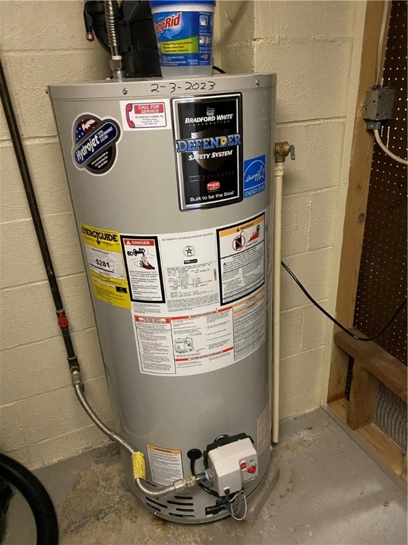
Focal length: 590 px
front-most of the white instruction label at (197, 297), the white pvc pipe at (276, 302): The white instruction label.
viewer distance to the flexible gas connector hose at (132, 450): 1.97 metres.
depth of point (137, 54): 1.72 metres.
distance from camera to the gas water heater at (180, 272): 1.65 metres.
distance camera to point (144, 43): 1.71 metres.
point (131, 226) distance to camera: 1.62 metres.
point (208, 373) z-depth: 1.82 metres.
